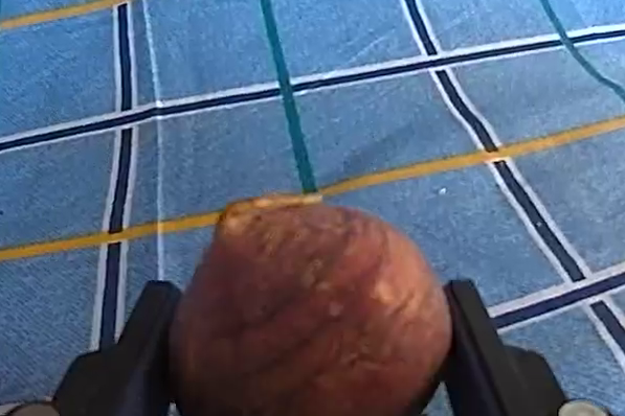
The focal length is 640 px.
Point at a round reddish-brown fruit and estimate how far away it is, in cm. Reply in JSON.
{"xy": [312, 317], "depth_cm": 8.7}
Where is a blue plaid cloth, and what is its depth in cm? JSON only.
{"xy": [26, 142], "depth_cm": 29.2}
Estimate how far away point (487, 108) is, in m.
0.285
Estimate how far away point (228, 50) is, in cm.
32.2
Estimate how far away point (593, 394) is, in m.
0.158
